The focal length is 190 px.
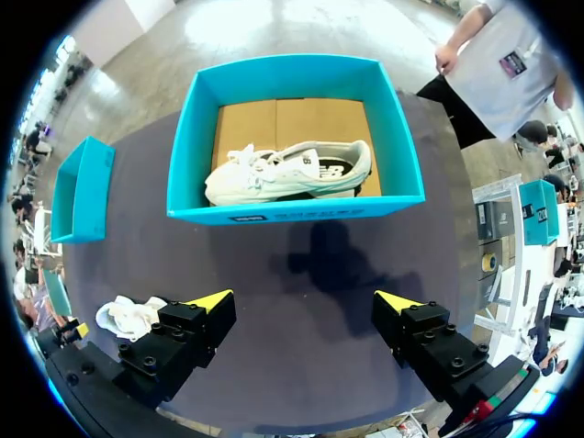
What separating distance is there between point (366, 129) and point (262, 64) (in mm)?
267

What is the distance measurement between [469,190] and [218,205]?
620 millimetres

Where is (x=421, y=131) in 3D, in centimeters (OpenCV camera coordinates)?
(33.0, -23.1, 38.3)

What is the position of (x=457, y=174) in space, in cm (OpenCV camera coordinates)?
(44.1, -12.6, 36.7)

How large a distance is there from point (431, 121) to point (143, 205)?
80.1 centimetres

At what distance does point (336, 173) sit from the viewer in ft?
1.043

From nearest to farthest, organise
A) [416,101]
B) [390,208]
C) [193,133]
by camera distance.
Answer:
[390,208] → [193,133] → [416,101]

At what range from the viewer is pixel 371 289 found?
13.62 inches

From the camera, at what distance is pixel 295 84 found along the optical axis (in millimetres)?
351

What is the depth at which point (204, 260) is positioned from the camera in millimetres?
366

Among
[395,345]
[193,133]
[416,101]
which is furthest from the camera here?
[416,101]

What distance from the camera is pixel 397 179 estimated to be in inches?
11.65

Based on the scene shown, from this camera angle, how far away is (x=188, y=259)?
0.367 metres

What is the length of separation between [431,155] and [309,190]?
1.145 feet

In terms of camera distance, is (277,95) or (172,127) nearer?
(277,95)

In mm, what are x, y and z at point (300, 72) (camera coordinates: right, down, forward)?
(12, -298, 310)

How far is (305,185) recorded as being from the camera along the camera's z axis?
10.96 inches

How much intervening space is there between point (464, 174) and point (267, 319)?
2.024 feet

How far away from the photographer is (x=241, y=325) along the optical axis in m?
0.347

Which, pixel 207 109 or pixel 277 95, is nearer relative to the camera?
pixel 207 109

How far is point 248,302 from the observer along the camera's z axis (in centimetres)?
35.3

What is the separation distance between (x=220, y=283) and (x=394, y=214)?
383 millimetres

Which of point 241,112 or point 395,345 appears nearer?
point 395,345
